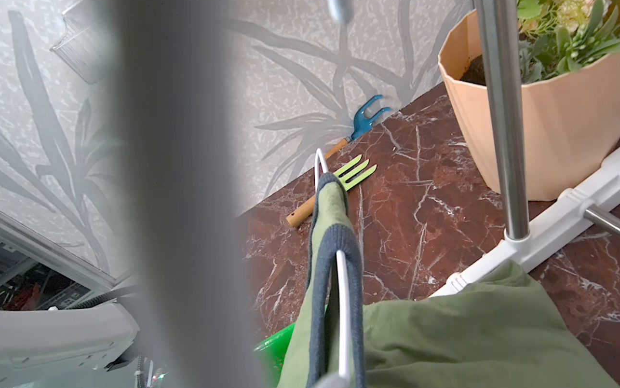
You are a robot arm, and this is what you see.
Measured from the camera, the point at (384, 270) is 452mm away.
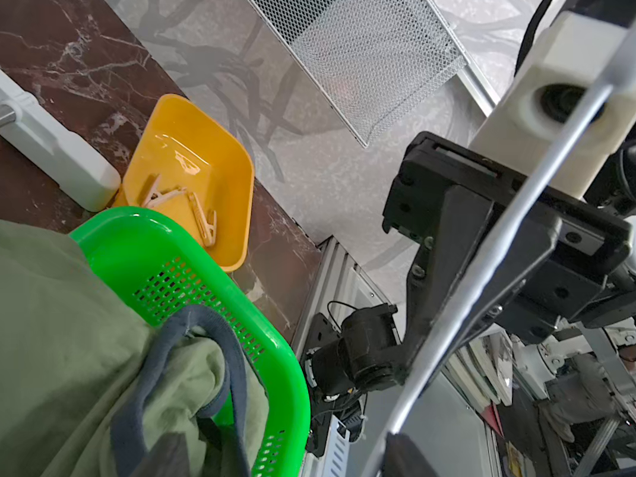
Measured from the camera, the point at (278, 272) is 636mm away.
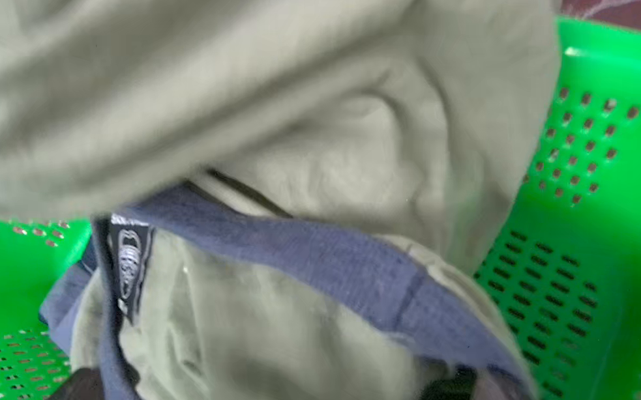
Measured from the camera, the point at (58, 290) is 275mm away.
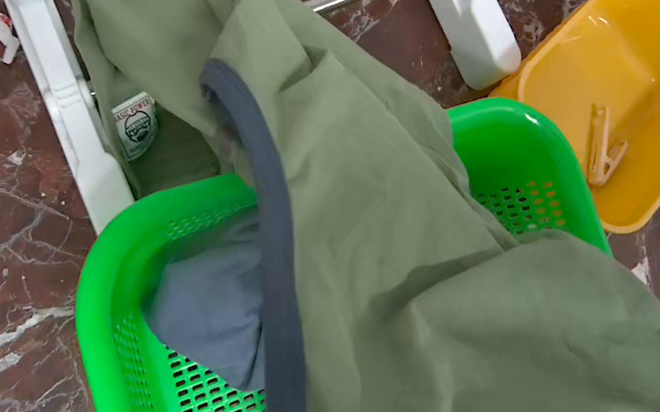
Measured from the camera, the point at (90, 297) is 266mm away.
